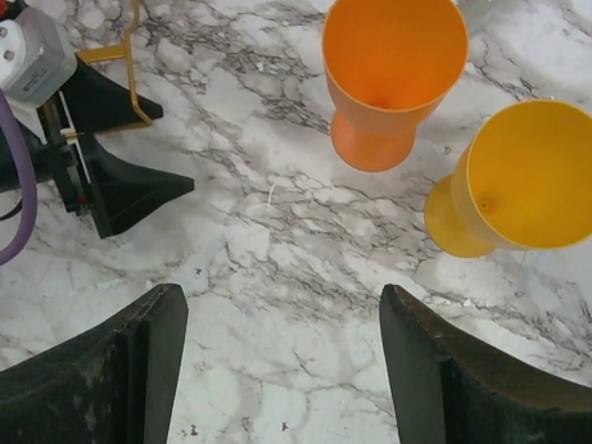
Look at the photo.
Q1. What's the length of the vector from pixel (57, 223) to pixel (505, 399)? Use cm. Roughly is fine. Write numbers in words.
A1. Forty-seven centimetres.

Q2. how far apart pixel (505, 94) and pixel (306, 76)
Use cm. Roughly is fine. Write numbers in words.
A2. Eighteen centimetres.

Q3. Tell me how far into the scene pixel (147, 125) sits, measured from the camera. Use cm. Roughly is fine. Write numbers in words.
A3. Forty-six centimetres.

Q4. Depth reading at pixel (57, 223)? Use cm. Roughly is fine. Write numbers in words.
A4. Forty-six centimetres.

Q5. How far away does pixel (306, 76) sit from the point where this was shot? Use cm. Roughly is fine. Write numbers in words.
A5. Forty-six centimetres.

Q6. With pixel (505, 399) as zero, what's the depth of pixel (505, 94)? Use cm. Roughly is fine. Write numbers in words.
A6. Thirty-eight centimetres.

Q7. Say whether pixel (298, 288) is located less than 59 centimetres from the camera that shot this. True or false?
A7. True.

